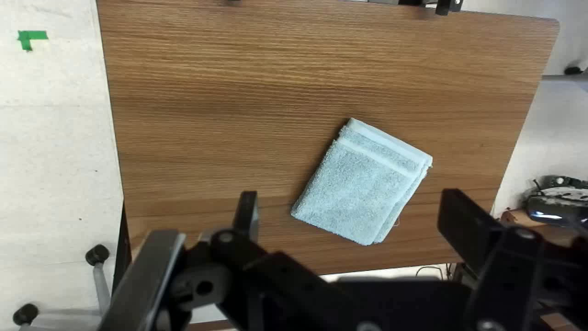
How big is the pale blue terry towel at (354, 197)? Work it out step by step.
Physical size ~ 18.5 cm
Edge pixels: (333, 232), (392, 137)
Apparent size = sqrt((392 - 333)**2 + (232 - 137)**2) = 112 px
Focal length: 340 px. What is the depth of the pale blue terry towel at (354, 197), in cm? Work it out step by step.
Depth = focal length * physical size / apparent size = 340 * 18.5 / 112 = 56.2 cm
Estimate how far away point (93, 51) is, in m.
1.015
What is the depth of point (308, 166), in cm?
51.4
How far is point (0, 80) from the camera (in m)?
0.989
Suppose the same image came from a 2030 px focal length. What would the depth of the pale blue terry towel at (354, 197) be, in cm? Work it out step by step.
Depth = focal length * physical size / apparent size = 2030 * 18.5 / 112 = 335.3 cm
